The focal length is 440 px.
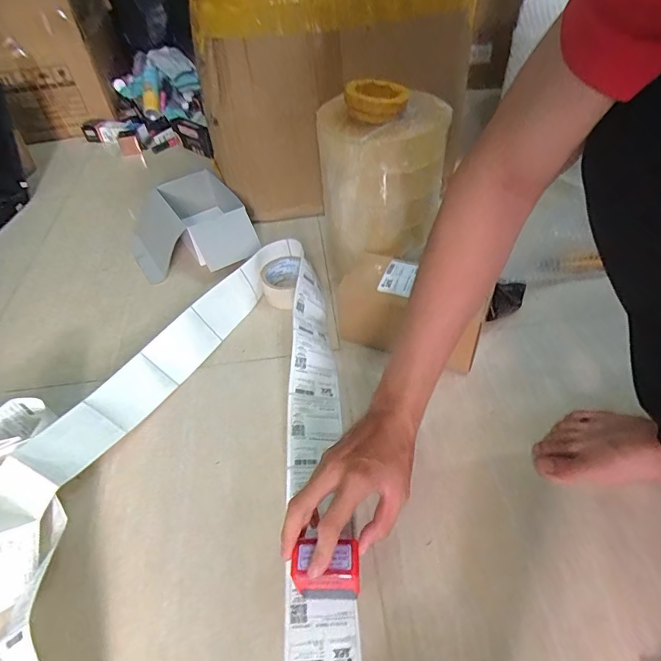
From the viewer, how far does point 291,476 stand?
553 mm

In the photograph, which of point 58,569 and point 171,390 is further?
point 171,390

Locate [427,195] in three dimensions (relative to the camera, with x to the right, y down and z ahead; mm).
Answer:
(141, -196, 647)

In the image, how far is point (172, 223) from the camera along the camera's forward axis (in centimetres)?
98.0

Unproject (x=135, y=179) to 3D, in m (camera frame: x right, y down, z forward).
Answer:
(-0.529, -0.412, 1.207)

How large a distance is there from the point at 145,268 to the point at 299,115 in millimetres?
424

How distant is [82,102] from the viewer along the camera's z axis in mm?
1327

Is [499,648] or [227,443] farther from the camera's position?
[227,443]

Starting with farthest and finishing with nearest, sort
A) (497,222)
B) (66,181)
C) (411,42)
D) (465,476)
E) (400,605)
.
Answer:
(66,181) > (411,42) > (465,476) > (400,605) > (497,222)

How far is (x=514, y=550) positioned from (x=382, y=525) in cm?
17.5

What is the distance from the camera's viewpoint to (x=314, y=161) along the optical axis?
0.895 metres

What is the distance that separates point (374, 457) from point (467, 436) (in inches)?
7.88

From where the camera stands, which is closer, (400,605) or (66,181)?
(400,605)

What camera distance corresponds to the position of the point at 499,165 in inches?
14.48

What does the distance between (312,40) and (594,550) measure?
0.821 metres

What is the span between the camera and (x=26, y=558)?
47.7 cm

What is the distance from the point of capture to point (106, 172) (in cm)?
122.9

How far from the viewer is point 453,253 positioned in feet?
1.361

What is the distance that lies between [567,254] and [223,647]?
756mm

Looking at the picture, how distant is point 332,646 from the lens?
44.1cm

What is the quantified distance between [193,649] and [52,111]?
1.444m

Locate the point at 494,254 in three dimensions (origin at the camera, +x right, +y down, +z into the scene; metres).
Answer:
(0.156, -0.073, 0.421)

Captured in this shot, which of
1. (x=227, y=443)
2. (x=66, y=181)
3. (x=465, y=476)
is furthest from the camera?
(x=66, y=181)
